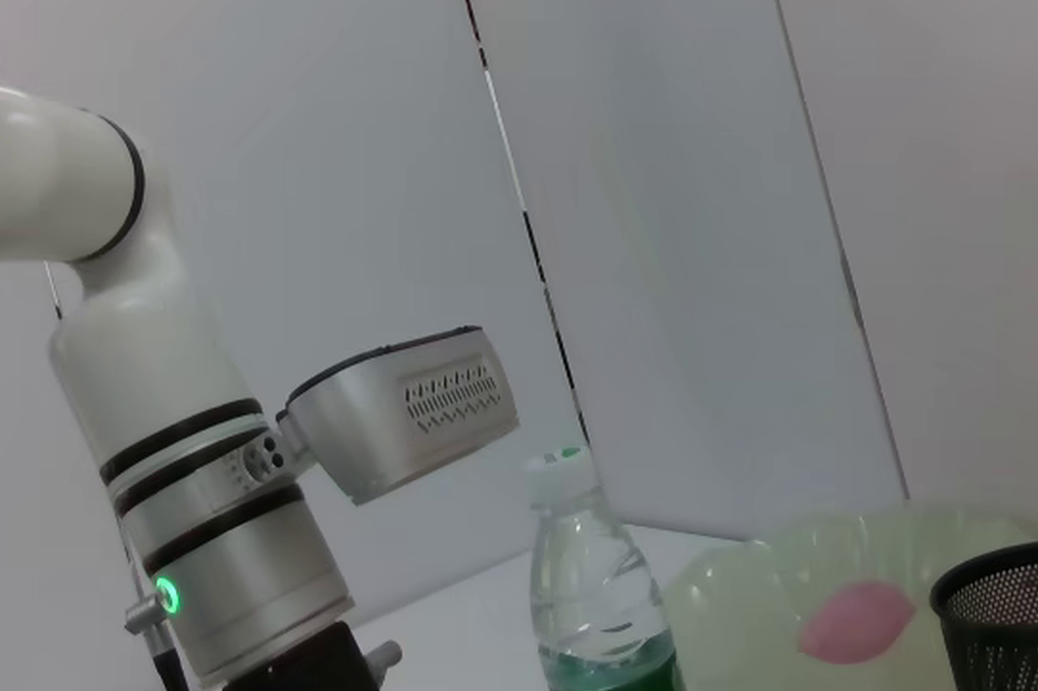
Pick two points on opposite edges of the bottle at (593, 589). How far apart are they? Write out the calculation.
Real size ≈ 5.3 cm
Edge pixels: (533, 605), (650, 575)
Size in the image = √((650 - 533)² + (605 - 575)²) = 121 px
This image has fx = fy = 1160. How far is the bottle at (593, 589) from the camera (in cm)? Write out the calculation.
Depth = focal length × real size / size in the image = 1160 × 5.3 / 121 = 50.8 cm
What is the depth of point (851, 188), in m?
0.731
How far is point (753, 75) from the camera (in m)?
0.781
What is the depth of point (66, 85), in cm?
91.2
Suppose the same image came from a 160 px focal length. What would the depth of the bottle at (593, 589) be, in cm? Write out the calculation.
Depth = focal length × real size / size in the image = 160 × 5.3 / 121 = 7.0 cm
